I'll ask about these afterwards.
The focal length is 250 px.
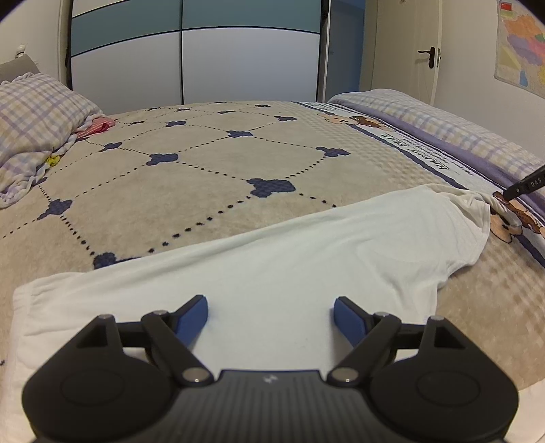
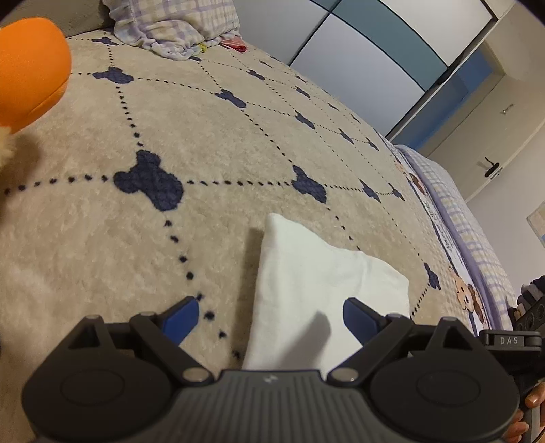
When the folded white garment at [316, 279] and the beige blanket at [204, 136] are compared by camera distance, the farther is the beige blanket.
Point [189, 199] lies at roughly 199 millimetres from the camera.
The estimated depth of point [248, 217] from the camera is 225 millimetres.
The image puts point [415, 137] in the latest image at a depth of 2514 millimetres.
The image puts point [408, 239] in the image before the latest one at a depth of 220 millimetres.
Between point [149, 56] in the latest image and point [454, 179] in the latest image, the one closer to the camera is point [149, 56] in the latest image.
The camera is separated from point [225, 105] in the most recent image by 354 millimetres.
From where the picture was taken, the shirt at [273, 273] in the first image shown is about 184 millimetres away.
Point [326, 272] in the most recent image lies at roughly 196 millimetres from the camera.
